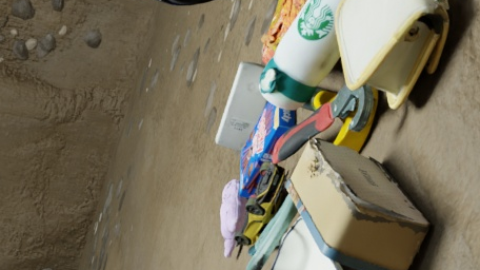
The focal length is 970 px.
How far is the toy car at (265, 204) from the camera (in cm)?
123.7
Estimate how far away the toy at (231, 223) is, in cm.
138.9
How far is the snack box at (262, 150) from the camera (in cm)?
134.1
